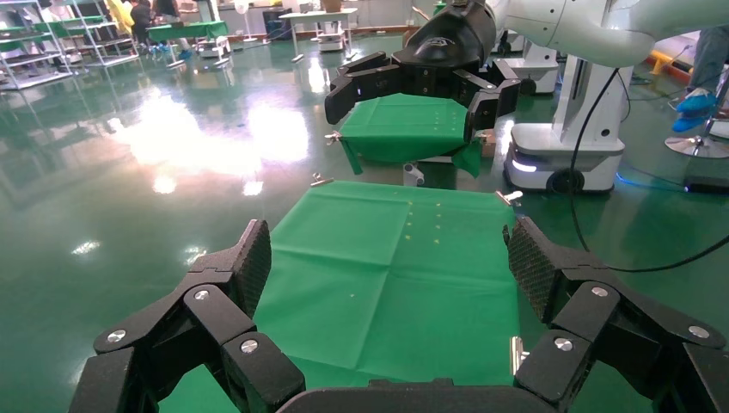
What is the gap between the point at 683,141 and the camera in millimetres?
2391

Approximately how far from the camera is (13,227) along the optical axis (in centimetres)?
192.4

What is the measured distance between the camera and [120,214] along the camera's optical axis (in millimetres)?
2032

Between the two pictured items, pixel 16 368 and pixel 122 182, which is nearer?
pixel 16 368

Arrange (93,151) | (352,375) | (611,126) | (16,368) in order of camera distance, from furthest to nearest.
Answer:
(93,151)
(611,126)
(16,368)
(352,375)

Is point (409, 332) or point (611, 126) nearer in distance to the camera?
point (409, 332)

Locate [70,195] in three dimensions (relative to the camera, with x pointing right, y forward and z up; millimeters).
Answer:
(-1745, 2195, 91)

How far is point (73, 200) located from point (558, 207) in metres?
2.685

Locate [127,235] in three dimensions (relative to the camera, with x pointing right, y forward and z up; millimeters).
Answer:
(-1201, 1876, -123)

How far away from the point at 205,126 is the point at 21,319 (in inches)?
79.81

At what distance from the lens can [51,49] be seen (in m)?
5.258

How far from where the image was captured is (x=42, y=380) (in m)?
1.214

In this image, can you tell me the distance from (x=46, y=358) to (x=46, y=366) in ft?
0.126

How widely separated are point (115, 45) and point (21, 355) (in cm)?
601.6

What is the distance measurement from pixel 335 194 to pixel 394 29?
5.971m

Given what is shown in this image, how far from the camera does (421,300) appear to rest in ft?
2.406

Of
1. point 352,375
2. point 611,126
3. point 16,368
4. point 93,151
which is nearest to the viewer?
point 352,375

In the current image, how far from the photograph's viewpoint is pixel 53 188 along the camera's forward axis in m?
2.275

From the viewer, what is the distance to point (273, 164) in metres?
2.522

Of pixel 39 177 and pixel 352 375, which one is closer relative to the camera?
pixel 352 375

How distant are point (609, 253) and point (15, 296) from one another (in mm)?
2468

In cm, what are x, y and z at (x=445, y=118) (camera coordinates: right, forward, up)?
(32.4, 150.9, 37.4)

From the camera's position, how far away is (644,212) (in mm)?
1809
